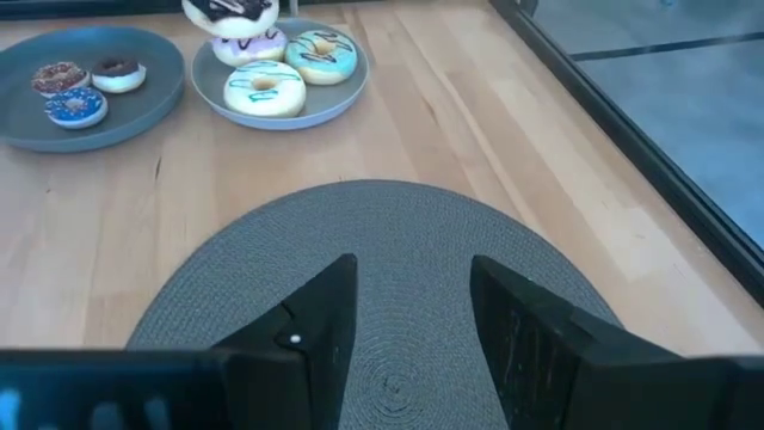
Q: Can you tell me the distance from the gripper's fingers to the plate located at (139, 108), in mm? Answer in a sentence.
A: The straight-line distance between the gripper tips and the plate located at (139, 108) is 400 mm.
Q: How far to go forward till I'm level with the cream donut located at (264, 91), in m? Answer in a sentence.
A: To be level with the cream donut located at (264, 91), the gripper must still advance 0.310 m.
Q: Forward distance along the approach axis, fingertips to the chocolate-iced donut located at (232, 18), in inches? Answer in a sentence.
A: The forward distance from the fingertips along the gripper's pointing direction to the chocolate-iced donut located at (232, 18) is 11.7 in.
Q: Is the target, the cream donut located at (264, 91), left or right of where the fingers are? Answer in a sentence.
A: To grasp the cream donut located at (264, 91), the jaws have to slide left.
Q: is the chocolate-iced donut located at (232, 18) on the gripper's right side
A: No
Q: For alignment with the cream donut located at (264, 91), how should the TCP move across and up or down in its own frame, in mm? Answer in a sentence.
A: The sideways and vertical offset from the gripper's axis to the cream donut located at (264, 91) is 127 mm to the left and 35 mm up.
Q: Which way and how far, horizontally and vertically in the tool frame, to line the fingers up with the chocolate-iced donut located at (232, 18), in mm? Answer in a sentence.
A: Aligning the claw with the chocolate-iced donut located at (232, 18) in gripper coordinates takes 147 mm to the left and 100 mm up.
